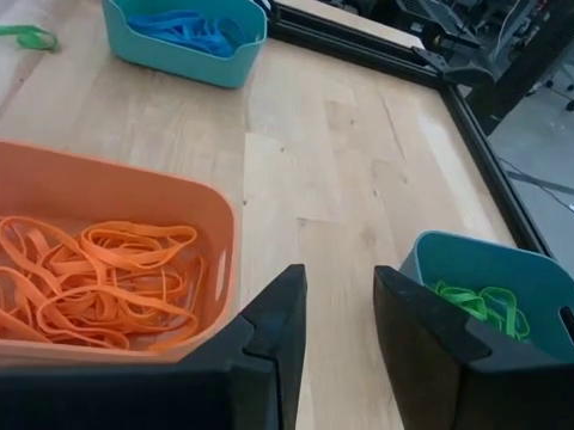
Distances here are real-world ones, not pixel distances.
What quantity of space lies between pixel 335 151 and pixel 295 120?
2.19 inches

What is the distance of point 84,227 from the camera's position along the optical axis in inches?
9.79

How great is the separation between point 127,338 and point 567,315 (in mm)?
318

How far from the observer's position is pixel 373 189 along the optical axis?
15.24 inches

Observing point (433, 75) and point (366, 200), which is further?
point (433, 75)

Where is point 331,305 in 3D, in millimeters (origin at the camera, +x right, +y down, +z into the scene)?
(34, 67, 287)

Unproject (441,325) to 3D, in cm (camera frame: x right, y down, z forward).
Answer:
(2.9, 2.0, 7.0)

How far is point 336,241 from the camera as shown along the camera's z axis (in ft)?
1.073

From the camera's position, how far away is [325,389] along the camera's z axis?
24.5 cm

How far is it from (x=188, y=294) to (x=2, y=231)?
4.30 inches

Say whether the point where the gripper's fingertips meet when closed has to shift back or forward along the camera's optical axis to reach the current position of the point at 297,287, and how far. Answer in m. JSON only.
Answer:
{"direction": "back", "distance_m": 0.020}

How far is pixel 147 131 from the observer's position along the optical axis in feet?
1.109

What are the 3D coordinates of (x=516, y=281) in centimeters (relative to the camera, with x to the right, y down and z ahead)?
(19.5, 5.7, 32.1)

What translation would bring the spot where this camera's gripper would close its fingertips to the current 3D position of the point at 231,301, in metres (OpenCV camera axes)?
(-0.043, 0.024, 0.087)

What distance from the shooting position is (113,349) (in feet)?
0.606

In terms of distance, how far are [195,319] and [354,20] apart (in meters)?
0.584

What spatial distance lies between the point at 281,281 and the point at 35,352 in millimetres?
152

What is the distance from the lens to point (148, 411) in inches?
1.44

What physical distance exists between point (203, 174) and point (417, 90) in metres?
0.385

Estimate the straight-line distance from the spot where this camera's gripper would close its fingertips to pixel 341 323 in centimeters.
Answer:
18.3

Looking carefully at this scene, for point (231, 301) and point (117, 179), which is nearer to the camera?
point (231, 301)

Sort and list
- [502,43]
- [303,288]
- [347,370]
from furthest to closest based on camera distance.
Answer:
[502,43] > [347,370] > [303,288]

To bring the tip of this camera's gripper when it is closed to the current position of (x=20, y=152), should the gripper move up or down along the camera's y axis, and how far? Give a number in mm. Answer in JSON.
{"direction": "up", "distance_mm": 54}

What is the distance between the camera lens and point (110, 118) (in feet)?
1.094

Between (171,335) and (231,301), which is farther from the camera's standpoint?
(171,335)

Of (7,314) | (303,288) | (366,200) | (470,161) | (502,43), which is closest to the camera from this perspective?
(303,288)

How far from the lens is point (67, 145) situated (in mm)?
302
